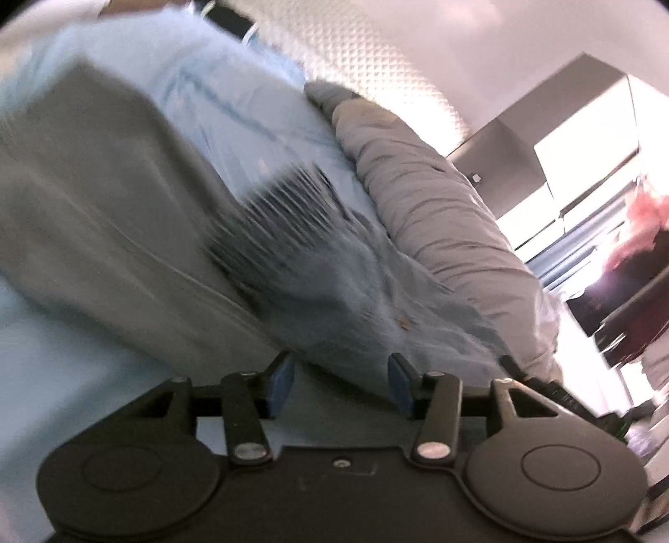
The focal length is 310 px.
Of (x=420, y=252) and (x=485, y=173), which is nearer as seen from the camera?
(x=420, y=252)

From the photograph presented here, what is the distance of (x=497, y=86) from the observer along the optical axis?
156.8 cm

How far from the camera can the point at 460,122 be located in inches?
67.55

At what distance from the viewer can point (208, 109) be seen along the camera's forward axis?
17.75 inches

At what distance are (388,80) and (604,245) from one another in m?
1.611

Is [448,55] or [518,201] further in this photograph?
[518,201]

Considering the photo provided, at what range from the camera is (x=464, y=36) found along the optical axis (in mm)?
1332

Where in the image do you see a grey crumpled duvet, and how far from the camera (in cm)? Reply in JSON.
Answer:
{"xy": [431, 196], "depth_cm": 63.0}

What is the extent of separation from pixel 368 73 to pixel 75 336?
5.990 ft

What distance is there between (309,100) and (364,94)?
2.268 feet

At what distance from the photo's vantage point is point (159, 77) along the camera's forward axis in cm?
39.4

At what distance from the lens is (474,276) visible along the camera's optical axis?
519mm

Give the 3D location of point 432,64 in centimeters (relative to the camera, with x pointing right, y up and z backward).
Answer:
(55.2, 135.5, -148.2)

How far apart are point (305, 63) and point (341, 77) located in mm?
221

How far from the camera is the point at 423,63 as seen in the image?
58.26 inches

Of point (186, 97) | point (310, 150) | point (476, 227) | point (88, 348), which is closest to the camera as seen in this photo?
point (88, 348)

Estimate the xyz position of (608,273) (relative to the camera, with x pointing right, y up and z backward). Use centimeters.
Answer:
(127.3, 6.8, -108.7)

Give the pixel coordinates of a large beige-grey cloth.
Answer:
(105, 209)

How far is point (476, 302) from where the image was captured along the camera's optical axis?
49.8 centimetres
